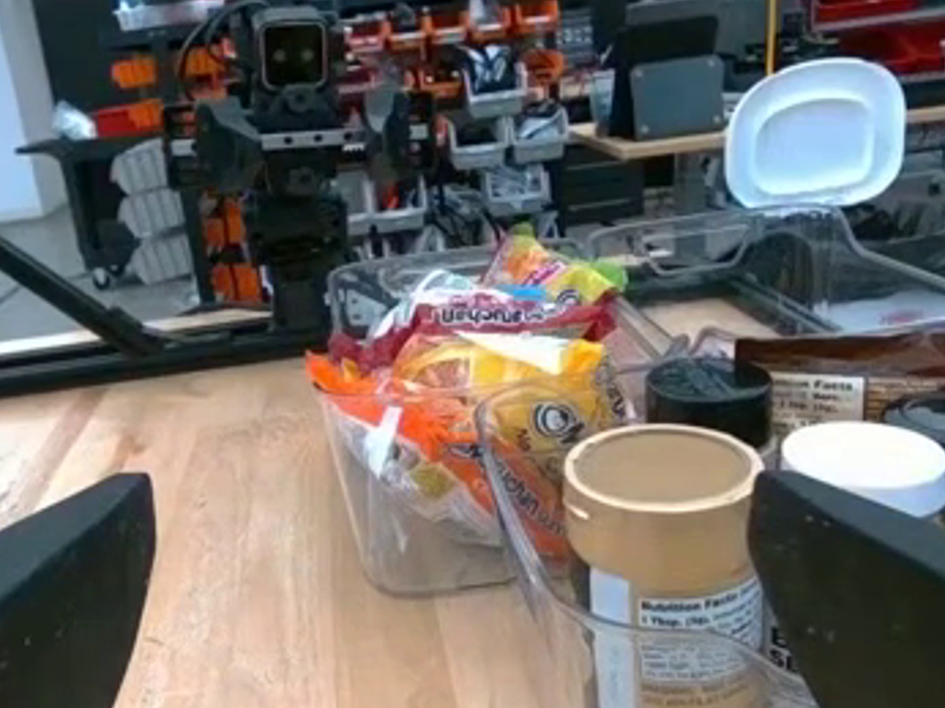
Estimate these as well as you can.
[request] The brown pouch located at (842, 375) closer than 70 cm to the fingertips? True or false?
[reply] True
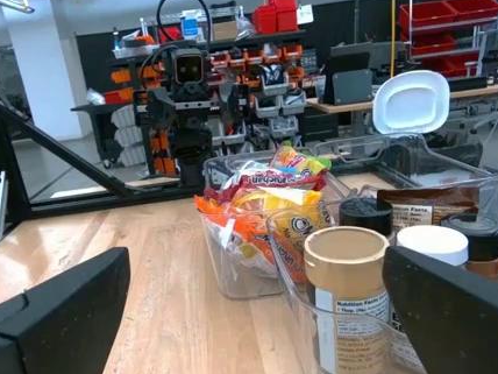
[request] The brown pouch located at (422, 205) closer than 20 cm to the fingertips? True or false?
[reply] False
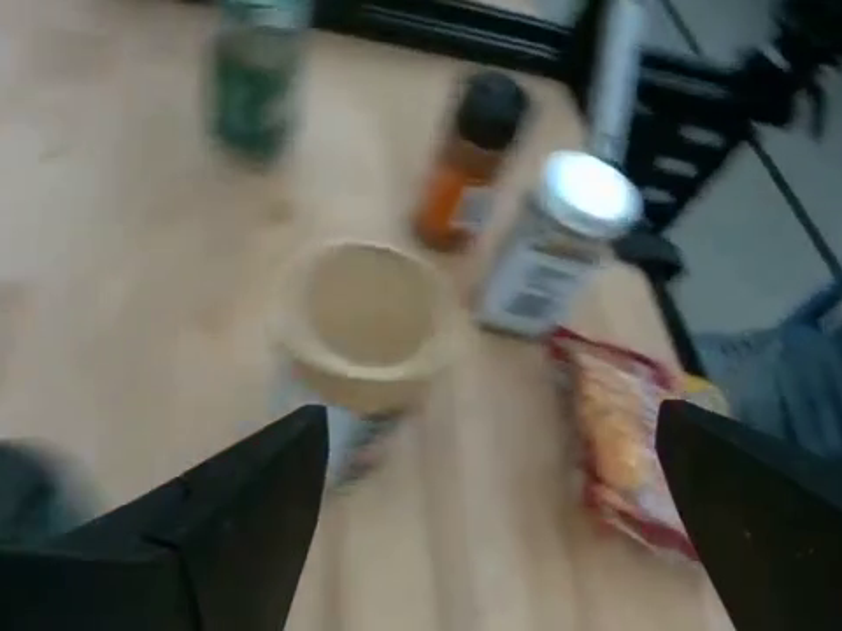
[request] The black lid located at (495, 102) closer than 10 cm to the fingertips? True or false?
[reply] False
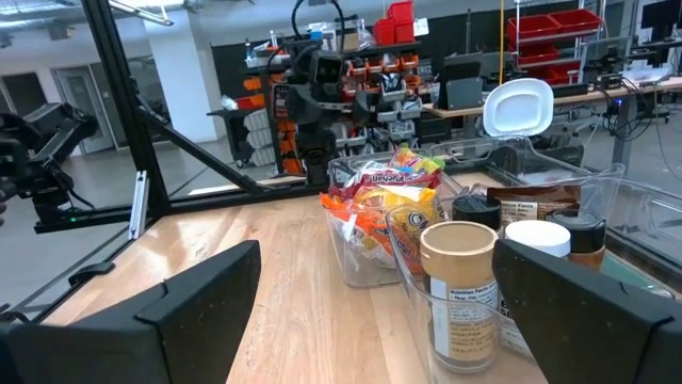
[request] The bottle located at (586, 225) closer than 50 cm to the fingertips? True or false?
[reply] True
